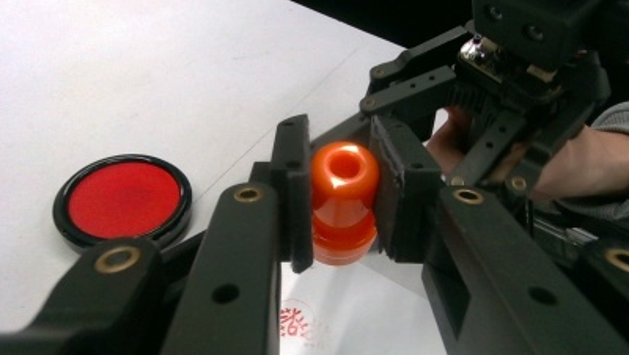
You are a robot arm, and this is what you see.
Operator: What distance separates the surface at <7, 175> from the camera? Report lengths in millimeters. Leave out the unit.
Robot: 193
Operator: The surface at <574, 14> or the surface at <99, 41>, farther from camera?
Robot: surface at <99, 41>
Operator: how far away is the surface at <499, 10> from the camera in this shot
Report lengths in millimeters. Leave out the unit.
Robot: 149
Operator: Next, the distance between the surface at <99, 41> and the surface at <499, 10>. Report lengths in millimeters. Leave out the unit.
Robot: 329
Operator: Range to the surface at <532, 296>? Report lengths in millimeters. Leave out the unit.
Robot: 52
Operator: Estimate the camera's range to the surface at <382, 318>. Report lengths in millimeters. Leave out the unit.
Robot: 185
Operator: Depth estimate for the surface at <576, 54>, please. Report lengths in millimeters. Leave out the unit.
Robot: 149
